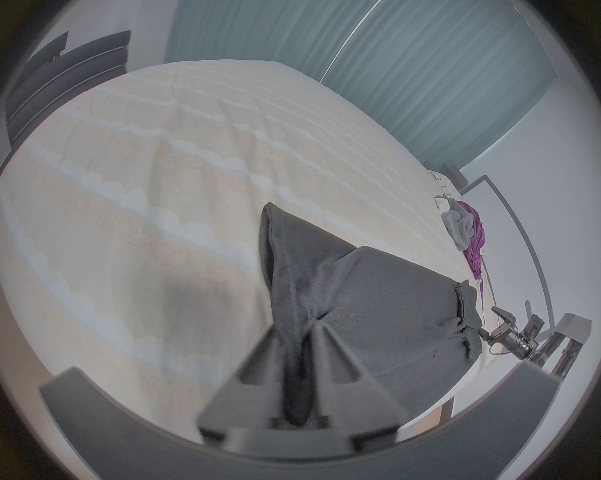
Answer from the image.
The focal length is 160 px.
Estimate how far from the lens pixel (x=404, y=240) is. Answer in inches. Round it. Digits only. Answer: 9
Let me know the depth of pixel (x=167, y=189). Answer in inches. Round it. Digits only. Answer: 4
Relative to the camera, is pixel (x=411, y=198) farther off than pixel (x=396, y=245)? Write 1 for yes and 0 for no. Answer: 1
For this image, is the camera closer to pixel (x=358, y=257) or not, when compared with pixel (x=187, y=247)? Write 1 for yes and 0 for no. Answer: 0
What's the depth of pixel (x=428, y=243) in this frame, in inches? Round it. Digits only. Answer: 12
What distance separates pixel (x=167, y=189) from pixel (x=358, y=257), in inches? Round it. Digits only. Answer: 7
